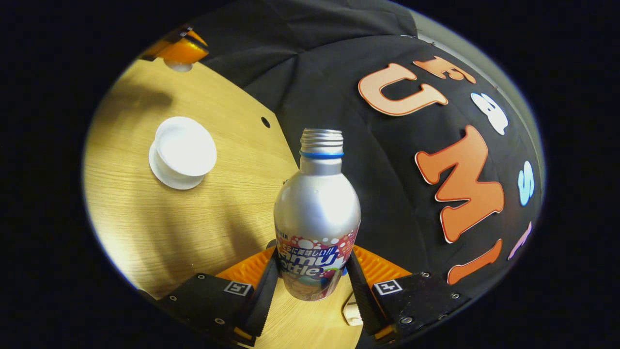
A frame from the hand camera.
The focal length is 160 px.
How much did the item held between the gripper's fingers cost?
Can't tell from the photo.
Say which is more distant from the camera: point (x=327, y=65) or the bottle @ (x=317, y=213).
point (x=327, y=65)
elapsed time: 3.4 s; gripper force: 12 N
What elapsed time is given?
The elapsed time given is 3.4 s.
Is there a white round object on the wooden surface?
Yes, there is.
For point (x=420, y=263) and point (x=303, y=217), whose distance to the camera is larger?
point (x=420, y=263)
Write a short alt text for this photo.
A fisheye view of a gripper holding a silver metal bottle near a wooden table and a black cloth with colourful letters.
